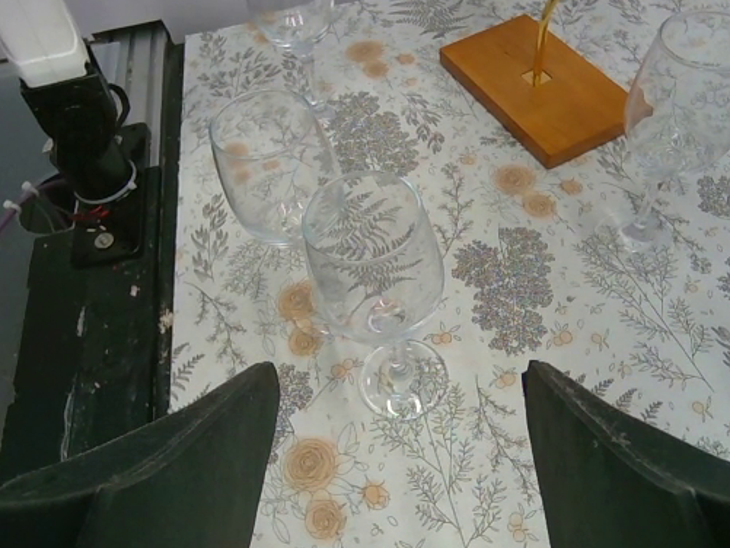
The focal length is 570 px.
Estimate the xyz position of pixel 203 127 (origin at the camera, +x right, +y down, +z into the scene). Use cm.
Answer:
(-18.3, -16.6, 67.4)

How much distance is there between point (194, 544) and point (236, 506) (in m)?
0.02

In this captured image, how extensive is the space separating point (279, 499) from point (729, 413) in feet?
1.09

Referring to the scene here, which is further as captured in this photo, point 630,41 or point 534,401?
point 630,41

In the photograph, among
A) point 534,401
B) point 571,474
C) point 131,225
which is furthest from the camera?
point 131,225

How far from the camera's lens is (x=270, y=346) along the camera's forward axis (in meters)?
0.49

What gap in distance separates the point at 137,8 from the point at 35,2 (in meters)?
0.35

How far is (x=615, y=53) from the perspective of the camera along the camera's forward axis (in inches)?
25.43

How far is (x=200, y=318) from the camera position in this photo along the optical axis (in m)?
0.52

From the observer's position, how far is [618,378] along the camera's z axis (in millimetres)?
422

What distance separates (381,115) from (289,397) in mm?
337

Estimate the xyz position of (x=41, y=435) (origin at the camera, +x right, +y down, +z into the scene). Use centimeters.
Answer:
(-26.0, 13.0, 47.1)

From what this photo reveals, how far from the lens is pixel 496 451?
0.41 metres

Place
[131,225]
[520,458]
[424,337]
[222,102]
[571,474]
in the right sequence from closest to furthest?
[571,474], [520,458], [424,337], [131,225], [222,102]

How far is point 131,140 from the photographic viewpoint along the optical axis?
66.2cm

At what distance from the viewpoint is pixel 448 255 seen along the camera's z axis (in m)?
0.51

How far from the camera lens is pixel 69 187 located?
644mm

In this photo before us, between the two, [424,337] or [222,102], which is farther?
[222,102]

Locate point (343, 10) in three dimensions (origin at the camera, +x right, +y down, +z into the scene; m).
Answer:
(-0.028, -0.347, 0.775)

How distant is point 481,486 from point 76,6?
0.78 m

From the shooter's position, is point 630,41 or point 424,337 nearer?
point 424,337

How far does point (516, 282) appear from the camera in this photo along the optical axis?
1.598ft

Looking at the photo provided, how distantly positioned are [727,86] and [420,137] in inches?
12.44
